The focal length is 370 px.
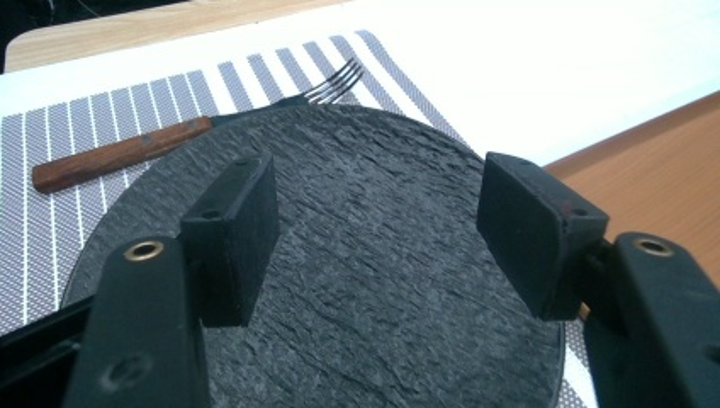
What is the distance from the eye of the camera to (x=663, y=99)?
0.898ft

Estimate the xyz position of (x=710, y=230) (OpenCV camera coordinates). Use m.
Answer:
(0.206, 0.015, 0.215)

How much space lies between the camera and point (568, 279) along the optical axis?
81 mm

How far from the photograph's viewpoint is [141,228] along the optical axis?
183 millimetres

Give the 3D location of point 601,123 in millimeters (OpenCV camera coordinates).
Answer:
(169, -56, 255)

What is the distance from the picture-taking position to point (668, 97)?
276mm

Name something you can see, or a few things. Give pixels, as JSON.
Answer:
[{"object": "plate", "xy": [374, 272]}]

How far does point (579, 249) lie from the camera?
7.9 cm

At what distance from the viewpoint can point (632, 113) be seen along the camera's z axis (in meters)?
0.263

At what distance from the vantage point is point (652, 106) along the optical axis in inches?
10.59

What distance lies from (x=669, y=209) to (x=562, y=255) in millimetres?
203

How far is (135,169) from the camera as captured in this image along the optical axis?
0.709 ft
